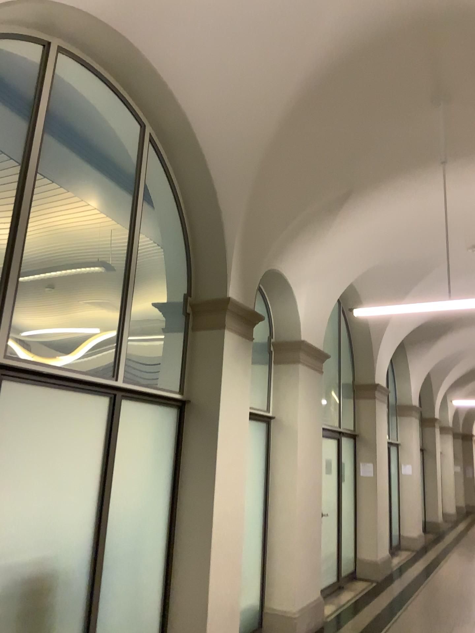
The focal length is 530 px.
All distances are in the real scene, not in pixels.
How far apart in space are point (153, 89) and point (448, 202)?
250 cm

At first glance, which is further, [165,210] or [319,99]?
[165,210]

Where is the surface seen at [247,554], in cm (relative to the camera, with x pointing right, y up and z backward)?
(10, -215, -462)

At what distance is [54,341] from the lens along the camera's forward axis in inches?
126

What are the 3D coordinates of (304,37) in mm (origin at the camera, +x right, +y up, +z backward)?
(470, 1891, -3646)

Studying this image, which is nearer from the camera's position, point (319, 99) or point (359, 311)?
point (319, 99)

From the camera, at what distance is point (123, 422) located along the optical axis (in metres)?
3.72

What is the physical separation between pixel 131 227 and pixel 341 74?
1.96 metres

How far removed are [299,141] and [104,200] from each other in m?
1.74

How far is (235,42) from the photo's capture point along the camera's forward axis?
365 cm

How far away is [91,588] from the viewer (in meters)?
3.29

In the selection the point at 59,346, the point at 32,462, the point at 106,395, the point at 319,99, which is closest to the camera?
the point at 32,462

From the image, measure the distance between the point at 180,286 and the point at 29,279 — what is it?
1884 mm

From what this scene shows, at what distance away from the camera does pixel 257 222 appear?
15.5 feet

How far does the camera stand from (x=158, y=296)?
431 centimetres

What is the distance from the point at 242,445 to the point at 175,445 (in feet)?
2.00

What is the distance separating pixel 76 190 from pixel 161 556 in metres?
2.75

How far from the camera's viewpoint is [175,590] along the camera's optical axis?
12.9ft

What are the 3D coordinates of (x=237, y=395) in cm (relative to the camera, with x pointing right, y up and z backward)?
(1, -74, -453)

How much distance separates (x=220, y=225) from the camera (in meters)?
4.50

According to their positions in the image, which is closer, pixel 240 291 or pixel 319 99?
pixel 319 99

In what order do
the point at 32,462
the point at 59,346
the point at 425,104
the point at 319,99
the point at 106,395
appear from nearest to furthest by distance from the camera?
the point at 32,462 < the point at 59,346 < the point at 106,395 < the point at 319,99 < the point at 425,104

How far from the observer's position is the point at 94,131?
4.55 meters
